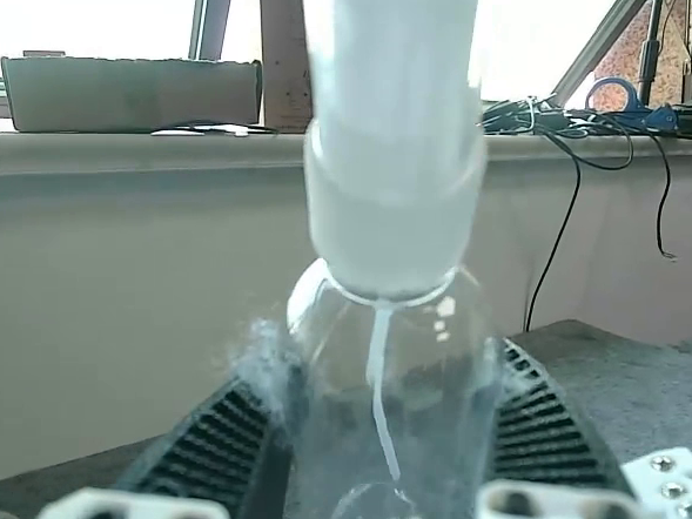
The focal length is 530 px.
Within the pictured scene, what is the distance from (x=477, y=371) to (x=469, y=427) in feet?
0.036

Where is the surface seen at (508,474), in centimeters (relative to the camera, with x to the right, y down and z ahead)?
(2.6, 3.5, 8.5)

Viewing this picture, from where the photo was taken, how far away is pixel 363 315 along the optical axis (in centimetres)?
9.4

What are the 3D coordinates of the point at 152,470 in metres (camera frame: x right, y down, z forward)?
(-0.030, 0.033, 0.082)

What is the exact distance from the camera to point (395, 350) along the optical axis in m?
0.095

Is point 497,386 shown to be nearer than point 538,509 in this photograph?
No

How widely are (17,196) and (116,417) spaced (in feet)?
0.664

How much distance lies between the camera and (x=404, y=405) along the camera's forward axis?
97mm

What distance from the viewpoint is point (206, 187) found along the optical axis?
0.484 meters

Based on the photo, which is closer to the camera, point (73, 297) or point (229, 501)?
point (229, 501)

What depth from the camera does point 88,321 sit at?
44.5 centimetres

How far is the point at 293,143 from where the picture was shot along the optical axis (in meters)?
0.522

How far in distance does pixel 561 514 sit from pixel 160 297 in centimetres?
44.6

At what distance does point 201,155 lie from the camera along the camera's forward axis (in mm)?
475

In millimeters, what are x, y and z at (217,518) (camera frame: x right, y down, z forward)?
(-18, 36, 74)

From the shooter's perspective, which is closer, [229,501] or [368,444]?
[229,501]

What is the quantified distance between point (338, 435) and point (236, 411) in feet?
0.066

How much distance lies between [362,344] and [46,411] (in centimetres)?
43.6

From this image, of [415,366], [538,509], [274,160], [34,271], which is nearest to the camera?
[538,509]

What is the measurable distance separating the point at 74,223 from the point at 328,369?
39.9 cm

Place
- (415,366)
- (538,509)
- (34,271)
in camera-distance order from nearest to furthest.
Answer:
1. (538,509)
2. (415,366)
3. (34,271)

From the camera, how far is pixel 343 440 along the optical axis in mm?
102

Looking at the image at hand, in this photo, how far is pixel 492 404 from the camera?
9.9 centimetres
